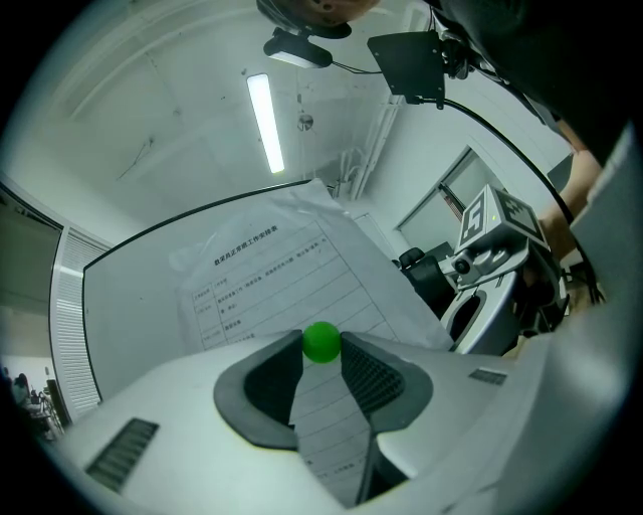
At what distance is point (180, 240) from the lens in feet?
1.28

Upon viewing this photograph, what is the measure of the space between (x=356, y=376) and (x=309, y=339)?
4.1 cm

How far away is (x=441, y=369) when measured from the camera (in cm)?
4.6

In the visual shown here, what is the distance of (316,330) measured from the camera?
10.6cm

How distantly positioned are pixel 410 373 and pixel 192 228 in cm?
61.2

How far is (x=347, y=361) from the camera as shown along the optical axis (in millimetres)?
98

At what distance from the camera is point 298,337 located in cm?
9.8

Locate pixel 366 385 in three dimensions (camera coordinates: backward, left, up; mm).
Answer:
(-73, -27, -76)

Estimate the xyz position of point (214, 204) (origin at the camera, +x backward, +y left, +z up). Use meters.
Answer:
(-0.465, 0.385, 0.194)

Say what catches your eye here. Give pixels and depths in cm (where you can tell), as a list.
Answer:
- whiteboard (130,301)
- small green round magnet (323,342): 10.3 cm

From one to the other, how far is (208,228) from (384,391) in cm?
57.1

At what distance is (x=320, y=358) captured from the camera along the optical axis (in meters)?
0.10

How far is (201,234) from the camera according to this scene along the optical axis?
0.41 m

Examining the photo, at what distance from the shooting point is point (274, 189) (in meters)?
0.55
